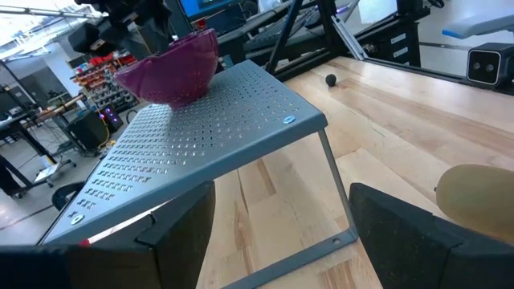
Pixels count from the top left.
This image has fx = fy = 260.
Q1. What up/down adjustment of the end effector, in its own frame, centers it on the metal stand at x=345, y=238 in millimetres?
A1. Just 115 mm down.

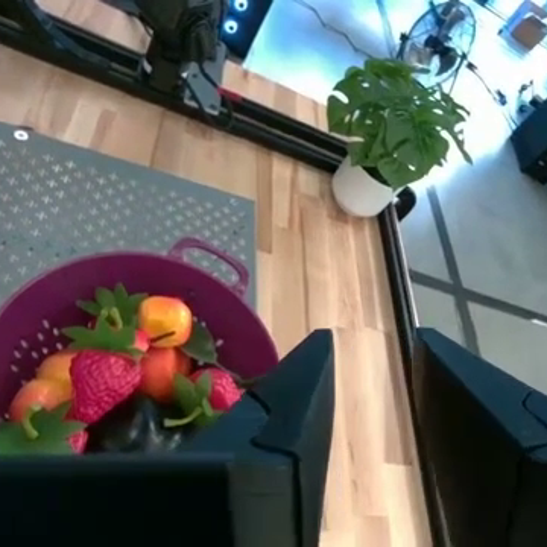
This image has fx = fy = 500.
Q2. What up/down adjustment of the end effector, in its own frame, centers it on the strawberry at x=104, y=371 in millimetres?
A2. Just 72 mm down.

